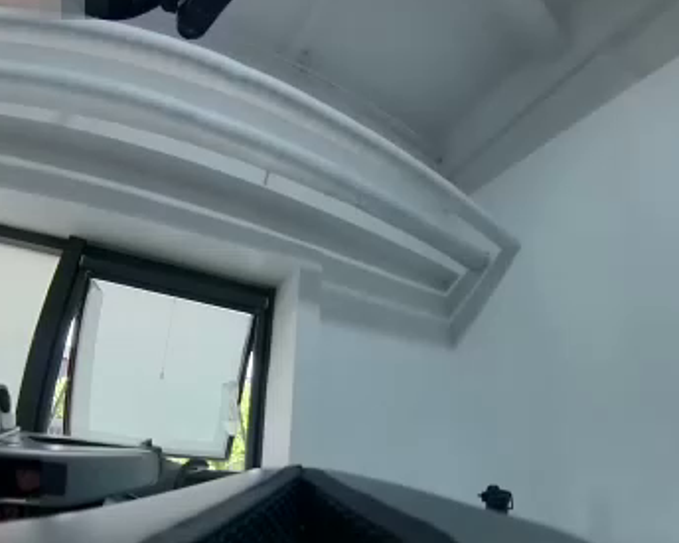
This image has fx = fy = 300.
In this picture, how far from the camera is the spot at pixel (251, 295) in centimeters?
133 cm
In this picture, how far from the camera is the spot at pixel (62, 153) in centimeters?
87 cm
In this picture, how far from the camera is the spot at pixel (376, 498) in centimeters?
8 cm
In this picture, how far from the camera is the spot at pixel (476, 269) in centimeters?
166 cm
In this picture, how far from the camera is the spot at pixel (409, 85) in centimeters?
201 cm
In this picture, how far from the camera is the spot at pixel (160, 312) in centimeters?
120 cm
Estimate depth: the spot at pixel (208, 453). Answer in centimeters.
111 cm
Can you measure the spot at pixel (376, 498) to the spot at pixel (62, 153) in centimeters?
145 cm
